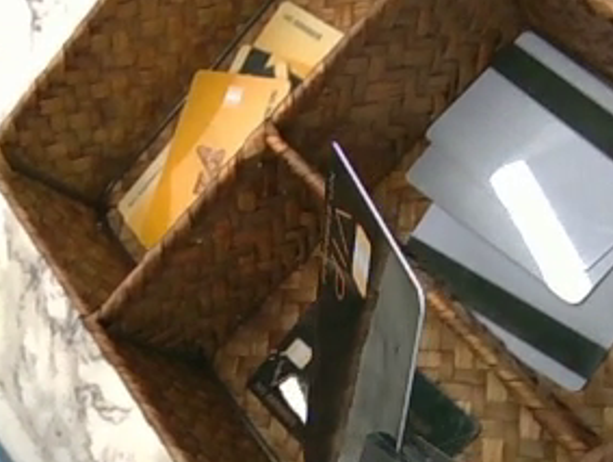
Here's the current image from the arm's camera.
Q: Can you tell me which is farther away, the spot at pixel (131, 358) or the spot at pixel (308, 57)?
A: the spot at pixel (308, 57)
Q: So how far is the spot at pixel (131, 358) from the spot at pixel (440, 259)? Report lengths in centimeters.
A: 12.5 centimetres
Q: Is the camera more than 20 centimetres away from the spot at pixel (150, 289)? (Y/N)
A: Y
Q: The spot at pixel (319, 146) is less than 50 centimetres from camera, true? (Y/N)
A: Y
Q: how far is the spot at pixel (148, 328) from the spot at pixel (150, 289) in real life
Report lengths in centimeters.
A: 2.2 centimetres
Q: If I'm looking through this camera, how far away is the spot at pixel (50, 122)? Report lengths in centimeters.
A: 37.5 centimetres
